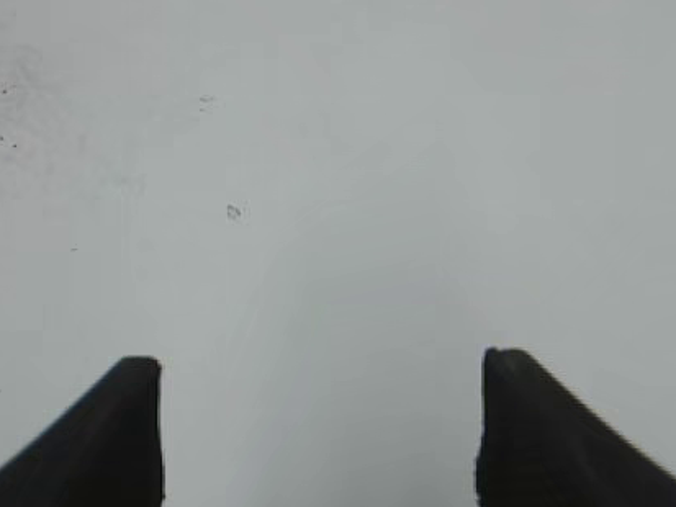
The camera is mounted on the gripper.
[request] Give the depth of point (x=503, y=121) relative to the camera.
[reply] 0.464 meters
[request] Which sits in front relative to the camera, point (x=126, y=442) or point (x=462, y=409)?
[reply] point (x=126, y=442)
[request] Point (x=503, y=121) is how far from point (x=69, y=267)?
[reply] 0.252 meters
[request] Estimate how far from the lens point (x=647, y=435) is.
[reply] 0.357 meters
